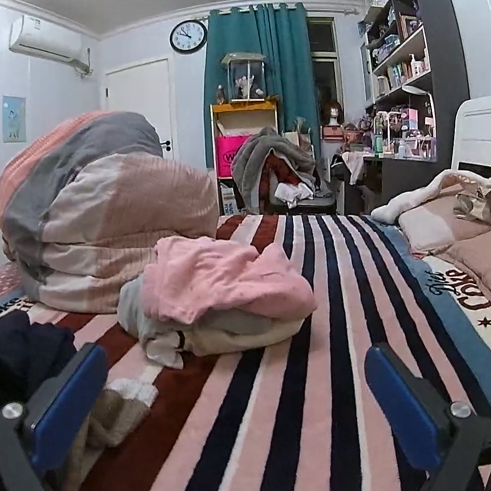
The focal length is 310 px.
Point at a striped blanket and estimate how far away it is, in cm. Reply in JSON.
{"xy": [267, 455], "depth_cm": 27.7}
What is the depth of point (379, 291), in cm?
64.4
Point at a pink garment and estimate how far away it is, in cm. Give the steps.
Location: (201, 274)
Edges: (144, 278), (308, 284)
Size in the image = sqrt((308 - 144)**2 + (284 - 278)**2) = 164 px
True size ~ 25.5 cm
Depth = focal length * true size / size in the image = 310 * 25.5 / 164 = 48.2 cm
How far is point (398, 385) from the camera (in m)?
0.084
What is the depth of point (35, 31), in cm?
166.1
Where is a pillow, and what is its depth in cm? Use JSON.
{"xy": [430, 227], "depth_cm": 85.9}
